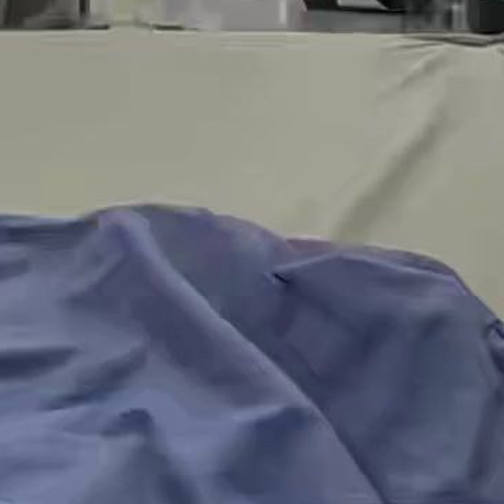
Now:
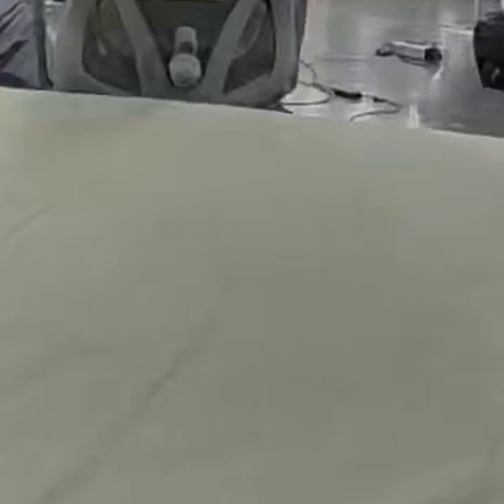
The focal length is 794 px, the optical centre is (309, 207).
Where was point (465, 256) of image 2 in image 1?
[186, 134]
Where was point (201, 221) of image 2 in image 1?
out of view
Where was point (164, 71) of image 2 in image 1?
out of view
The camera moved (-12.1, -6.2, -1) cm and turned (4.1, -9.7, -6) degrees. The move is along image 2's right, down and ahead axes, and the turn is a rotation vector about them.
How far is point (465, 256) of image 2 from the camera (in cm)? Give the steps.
Match in image 1: (186, 134)
Lens distortion: small
Corrected for the turn = (186, 134) rotated by (-4.1, 9.7, 6) degrees = (327, 186)
Shift in x = 327 − 465 = -138 px
Pixels from centre = 327 − 309 = 18 px
Depth = (focal length × move right − pixels from centre × move ahead) ÷ shift = (794 × (-12.1) − 18 × (-1)) ÷ (-138) = (-9607.4 − (-18)) ÷ (-138) = -9589.4 ÷ (-138) = 69.5 cm
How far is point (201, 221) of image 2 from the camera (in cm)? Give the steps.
Match in image 1: out of view, so can't triangulate
Estimated depth ≈ 73.2 cm
